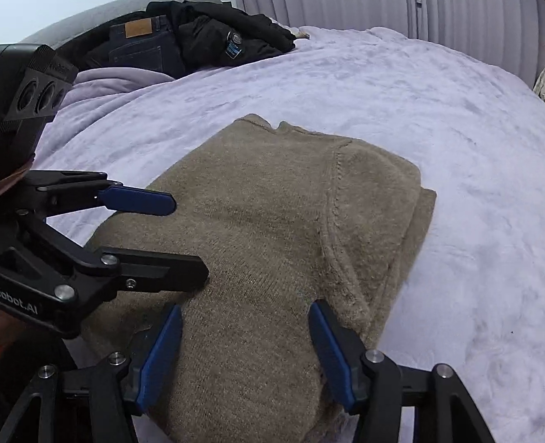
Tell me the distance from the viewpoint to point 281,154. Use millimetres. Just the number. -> 221
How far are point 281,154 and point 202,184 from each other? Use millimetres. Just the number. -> 75
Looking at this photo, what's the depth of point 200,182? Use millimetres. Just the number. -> 192
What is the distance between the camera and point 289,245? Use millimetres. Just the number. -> 139
